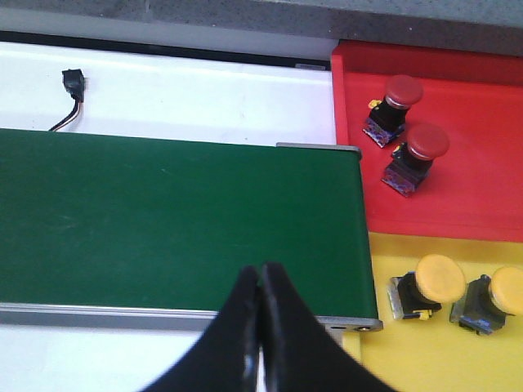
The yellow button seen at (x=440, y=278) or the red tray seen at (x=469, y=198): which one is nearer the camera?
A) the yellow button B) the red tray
A

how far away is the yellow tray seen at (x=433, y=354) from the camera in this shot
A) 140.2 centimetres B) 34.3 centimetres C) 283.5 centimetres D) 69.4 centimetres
B

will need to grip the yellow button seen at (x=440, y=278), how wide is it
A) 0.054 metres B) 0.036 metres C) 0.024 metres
B

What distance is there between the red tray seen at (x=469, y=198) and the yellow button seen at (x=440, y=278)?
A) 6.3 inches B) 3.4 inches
A

